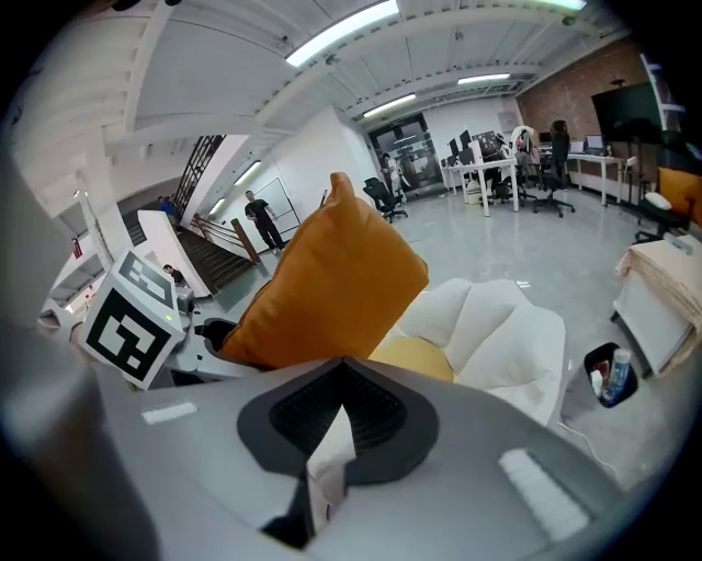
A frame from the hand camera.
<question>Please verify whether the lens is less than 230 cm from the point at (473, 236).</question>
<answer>Yes</answer>
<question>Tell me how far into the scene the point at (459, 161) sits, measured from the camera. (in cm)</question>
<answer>248.6 cm, roughly.</answer>
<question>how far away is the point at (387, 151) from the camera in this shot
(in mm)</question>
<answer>Its depth is about 4380 mm.</answer>
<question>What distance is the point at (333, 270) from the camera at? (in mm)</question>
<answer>Somewhere near 162 mm.</answer>
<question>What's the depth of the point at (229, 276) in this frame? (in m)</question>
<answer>Looks like 3.404 m.</answer>
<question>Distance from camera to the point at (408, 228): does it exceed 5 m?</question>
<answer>No</answer>
